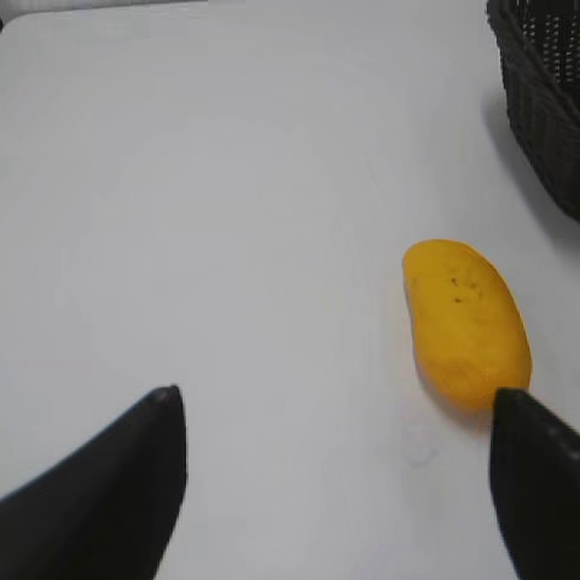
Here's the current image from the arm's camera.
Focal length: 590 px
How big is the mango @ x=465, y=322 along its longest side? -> 11.0 cm
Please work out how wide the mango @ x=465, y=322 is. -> 6.0 cm
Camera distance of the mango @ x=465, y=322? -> 32.2 cm
